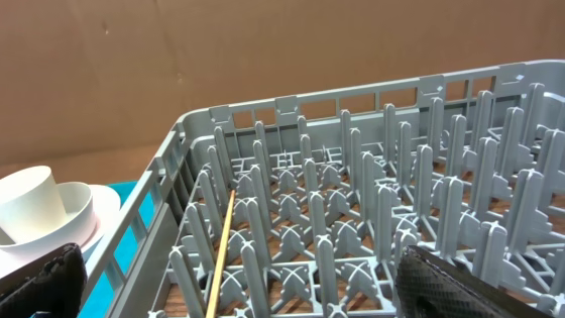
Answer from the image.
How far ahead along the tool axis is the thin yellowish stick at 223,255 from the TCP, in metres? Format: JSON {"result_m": 0.163}
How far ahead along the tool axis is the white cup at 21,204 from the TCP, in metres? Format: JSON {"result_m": 0.222}
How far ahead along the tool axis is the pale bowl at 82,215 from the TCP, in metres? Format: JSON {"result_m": 0.238}
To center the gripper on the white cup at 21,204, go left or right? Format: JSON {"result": "left"}
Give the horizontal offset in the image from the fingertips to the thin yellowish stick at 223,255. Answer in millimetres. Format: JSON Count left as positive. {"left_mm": 16}
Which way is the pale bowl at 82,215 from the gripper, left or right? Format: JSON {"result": "left"}
